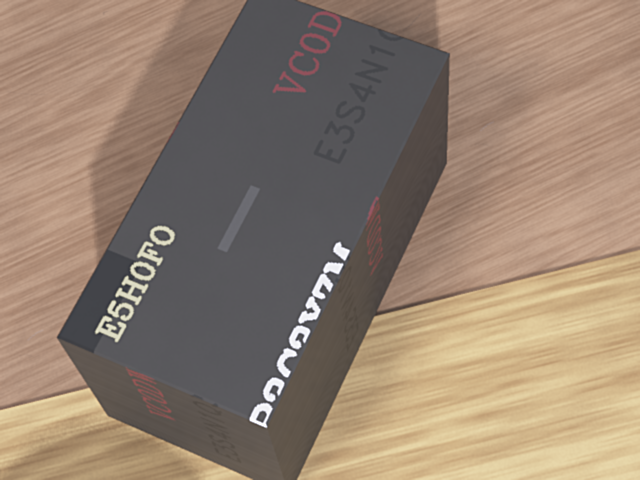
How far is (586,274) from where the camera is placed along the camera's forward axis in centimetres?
49.4

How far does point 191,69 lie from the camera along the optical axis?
1.783ft

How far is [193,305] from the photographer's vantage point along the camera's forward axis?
0.417m

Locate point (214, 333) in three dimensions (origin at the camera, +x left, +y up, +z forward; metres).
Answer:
(0.031, -0.027, 0.413)

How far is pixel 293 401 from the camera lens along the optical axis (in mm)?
421

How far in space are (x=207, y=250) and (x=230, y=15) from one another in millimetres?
157

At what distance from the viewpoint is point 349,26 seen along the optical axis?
45.5 centimetres

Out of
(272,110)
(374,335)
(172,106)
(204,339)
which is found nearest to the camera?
(204,339)

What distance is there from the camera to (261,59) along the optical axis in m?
0.452

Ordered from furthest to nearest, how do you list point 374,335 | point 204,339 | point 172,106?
point 172,106, point 374,335, point 204,339

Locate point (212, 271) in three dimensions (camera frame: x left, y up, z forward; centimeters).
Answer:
(3.2, -0.9, 42.1)

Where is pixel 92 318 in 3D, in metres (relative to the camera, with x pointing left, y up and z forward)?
(0.067, -0.023, 0.417)

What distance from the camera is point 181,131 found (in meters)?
0.442

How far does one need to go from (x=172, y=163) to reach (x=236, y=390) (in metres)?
0.077

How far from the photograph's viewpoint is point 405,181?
0.457m

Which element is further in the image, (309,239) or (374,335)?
(374,335)

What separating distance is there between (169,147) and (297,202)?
0.045 metres

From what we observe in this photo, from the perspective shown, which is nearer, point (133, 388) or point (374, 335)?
point (133, 388)

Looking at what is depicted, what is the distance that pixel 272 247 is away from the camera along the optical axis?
0.423m

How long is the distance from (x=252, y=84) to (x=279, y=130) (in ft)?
0.063

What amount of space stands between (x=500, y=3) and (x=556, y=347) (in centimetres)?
14.3

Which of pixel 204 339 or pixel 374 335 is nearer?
pixel 204 339

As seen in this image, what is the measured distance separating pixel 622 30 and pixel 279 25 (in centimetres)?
15.2
